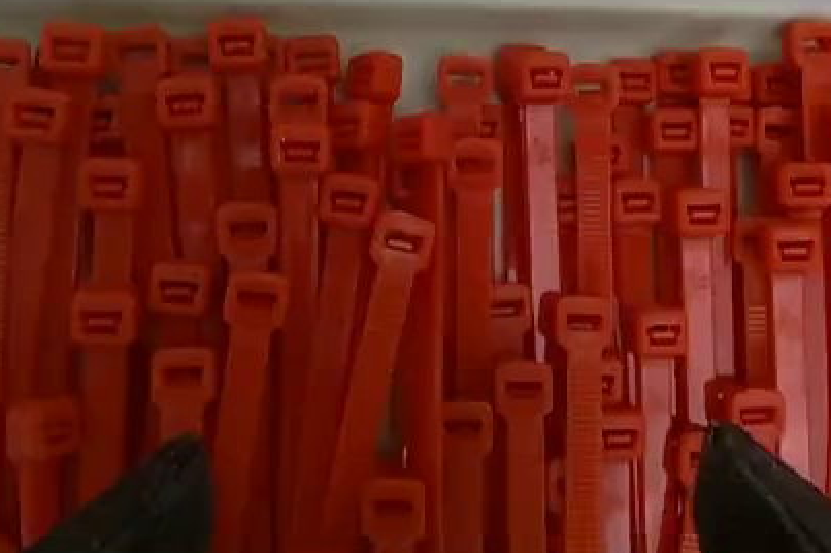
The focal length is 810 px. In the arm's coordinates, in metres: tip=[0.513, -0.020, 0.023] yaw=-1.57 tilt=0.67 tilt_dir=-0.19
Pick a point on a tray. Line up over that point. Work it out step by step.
Tray: at (394, 13)
Going straight down, the gripper lands at: (425, 439)
Offset right in the picture ≈ -0.005 m
Offset up in the picture ≈ 0.071 m
Picture right, in the arm's axes = (cos(yaw), sin(yaw)) = (cos(-1.57), sin(-1.57)) = (0.001, -1.000)
Picture up, in the arm's axes = (-sin(yaw), cos(yaw)) = (1.000, 0.001)
Move = offset right × picture right + offset up × picture up = -0.005 × (0.001, -1.000) + 0.071 × (1.000, 0.001) = (0.071, 0.005) m
Target = tip + move = (0.513, -0.020) + (0.071, 0.005) = (0.584, -0.015) m
Length of the move = √(0.071² + 0.005²) = 0.071 m
Lined up to begin with (within 0.02 m)? 0.071 ≥ 0.02, so no
